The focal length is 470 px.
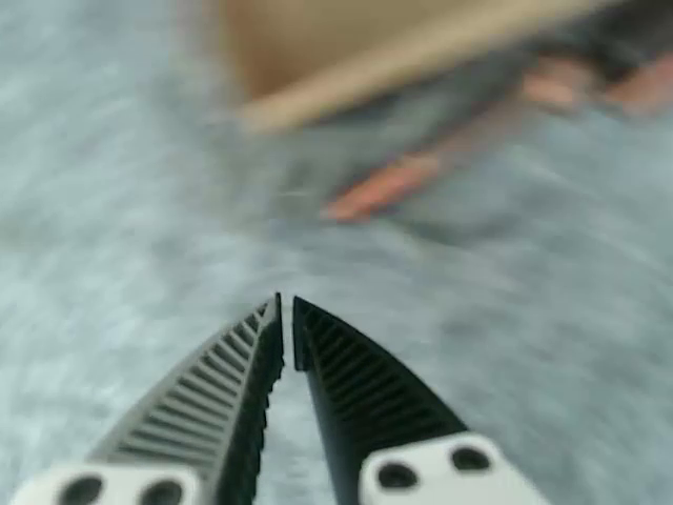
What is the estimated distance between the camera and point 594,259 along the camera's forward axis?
14.4cm

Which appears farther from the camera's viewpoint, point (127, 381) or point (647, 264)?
point (127, 381)

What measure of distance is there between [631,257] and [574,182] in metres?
0.03

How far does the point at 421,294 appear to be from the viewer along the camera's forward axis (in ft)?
0.49

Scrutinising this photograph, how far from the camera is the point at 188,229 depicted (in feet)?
0.50

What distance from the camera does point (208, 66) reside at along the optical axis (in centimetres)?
14.1

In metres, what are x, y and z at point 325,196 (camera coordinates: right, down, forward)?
(-0.003, -0.017, 0.146)

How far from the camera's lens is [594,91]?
13.4cm

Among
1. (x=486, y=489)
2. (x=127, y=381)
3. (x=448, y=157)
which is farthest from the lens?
(x=127, y=381)

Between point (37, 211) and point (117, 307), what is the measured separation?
0.04m

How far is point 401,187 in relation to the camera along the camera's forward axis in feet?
0.46

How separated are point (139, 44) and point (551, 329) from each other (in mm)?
152

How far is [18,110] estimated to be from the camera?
148 millimetres

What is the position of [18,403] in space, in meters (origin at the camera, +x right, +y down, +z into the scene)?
(-0.114, 0.054, 0.172)

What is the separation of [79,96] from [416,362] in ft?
0.44

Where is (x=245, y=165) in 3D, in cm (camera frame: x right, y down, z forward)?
(-2.7, -2.7, 14.6)

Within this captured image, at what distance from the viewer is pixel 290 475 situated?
0.556 feet

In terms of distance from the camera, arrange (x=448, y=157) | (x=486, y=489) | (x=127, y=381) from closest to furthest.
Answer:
(x=486, y=489)
(x=448, y=157)
(x=127, y=381)

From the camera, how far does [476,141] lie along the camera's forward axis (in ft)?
0.46

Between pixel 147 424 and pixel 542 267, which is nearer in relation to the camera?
pixel 147 424

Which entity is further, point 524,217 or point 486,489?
point 524,217

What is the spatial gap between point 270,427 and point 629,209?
134mm

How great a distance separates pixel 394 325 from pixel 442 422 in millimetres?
71
